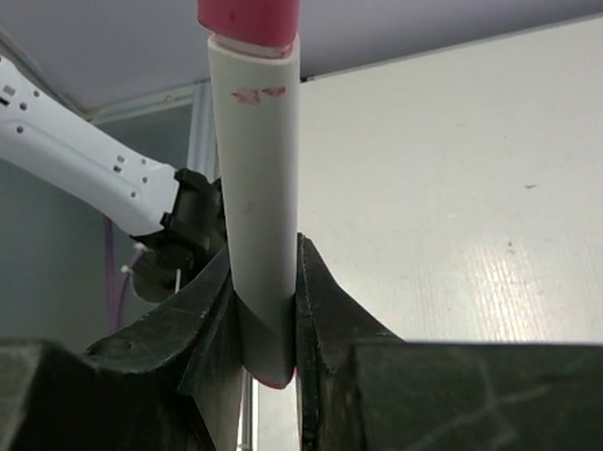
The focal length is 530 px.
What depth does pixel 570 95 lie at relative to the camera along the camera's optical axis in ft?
1.99

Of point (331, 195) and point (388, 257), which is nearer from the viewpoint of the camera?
point (388, 257)

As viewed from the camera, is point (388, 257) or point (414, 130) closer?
point (388, 257)

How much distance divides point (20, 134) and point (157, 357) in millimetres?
384

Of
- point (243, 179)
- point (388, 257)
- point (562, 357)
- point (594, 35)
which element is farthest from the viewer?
point (594, 35)

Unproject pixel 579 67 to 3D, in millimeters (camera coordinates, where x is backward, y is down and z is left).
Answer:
(-619, -188, -332)

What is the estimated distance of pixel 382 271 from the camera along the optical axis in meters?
0.57

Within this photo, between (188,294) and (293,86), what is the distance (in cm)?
4.7

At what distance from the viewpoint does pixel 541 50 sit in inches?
25.39

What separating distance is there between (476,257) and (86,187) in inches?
15.21

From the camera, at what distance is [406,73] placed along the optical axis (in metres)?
0.69

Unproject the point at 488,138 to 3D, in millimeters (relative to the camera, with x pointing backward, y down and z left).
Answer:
(-611, -101, -217)

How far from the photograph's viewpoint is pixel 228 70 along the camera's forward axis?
0.07 metres

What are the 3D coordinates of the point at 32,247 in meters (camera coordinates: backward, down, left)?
(-0.725, 0.030, 0.373)

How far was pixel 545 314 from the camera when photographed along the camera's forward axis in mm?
511

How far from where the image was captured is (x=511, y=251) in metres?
0.55

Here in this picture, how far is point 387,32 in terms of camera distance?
2.310 ft

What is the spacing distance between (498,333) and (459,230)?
0.12 m

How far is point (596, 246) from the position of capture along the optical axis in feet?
1.73

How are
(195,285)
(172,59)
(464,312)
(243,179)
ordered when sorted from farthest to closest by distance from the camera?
(172,59) → (464,312) → (195,285) → (243,179)

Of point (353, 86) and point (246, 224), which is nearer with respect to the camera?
point (246, 224)

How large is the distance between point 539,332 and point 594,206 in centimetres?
14.7

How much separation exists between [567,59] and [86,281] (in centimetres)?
65.8
